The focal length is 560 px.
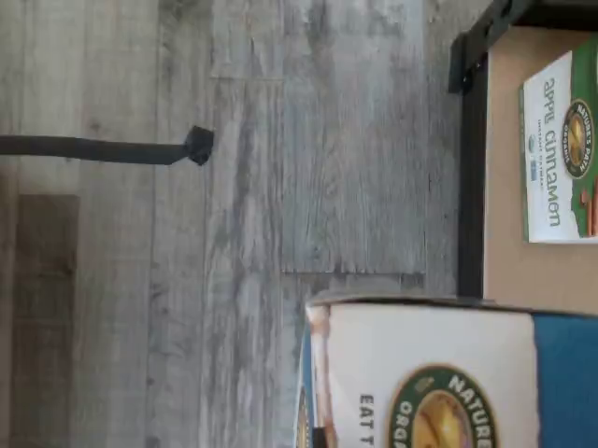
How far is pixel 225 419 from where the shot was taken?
502 millimetres

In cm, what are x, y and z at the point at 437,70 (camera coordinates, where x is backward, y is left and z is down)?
(-53.0, -12.3, -15.3)

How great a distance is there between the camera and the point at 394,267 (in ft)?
1.692

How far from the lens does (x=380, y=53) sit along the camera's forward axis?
52.9cm

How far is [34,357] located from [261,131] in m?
0.285

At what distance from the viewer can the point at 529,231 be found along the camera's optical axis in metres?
0.431

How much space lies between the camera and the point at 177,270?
50.9 cm

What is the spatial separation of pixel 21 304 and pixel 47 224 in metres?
0.075

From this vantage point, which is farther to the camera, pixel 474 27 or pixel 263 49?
pixel 263 49

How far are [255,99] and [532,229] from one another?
266 millimetres

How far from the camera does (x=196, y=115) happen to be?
520 millimetres

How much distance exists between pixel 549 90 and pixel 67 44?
1.363ft

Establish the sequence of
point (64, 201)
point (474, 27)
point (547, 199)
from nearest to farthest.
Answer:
1. point (547, 199)
2. point (474, 27)
3. point (64, 201)

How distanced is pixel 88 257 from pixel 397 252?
280 millimetres

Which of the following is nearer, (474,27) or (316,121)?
(474,27)

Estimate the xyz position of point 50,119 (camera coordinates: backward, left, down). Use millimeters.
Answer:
(-516, 233, -104)

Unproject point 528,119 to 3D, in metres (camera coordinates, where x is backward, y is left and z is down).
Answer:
(-0.428, -0.167, -0.087)

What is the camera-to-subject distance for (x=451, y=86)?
52.2 centimetres

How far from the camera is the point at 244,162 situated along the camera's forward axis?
518mm

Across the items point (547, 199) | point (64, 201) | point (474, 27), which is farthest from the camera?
point (64, 201)

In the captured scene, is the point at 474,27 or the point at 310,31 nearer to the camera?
the point at 474,27

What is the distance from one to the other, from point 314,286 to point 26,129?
0.298m

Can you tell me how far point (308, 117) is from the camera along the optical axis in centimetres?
52.3
